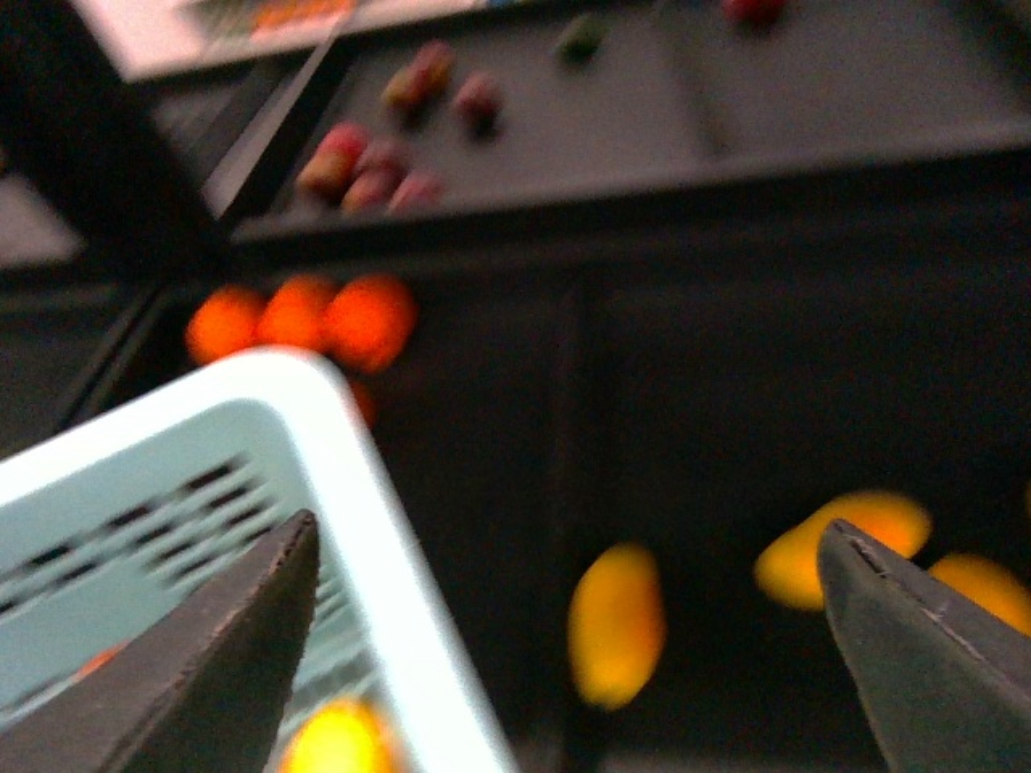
- To put the basket seen at x=123, y=511 where the small fruit seen at x=617, y=619 is, should it go right or left in the photo?
= right
- In terms of distance from the camera, is the basket seen at x=123, y=511 closer or farther than the small fruit seen at x=617, y=619?
= closer
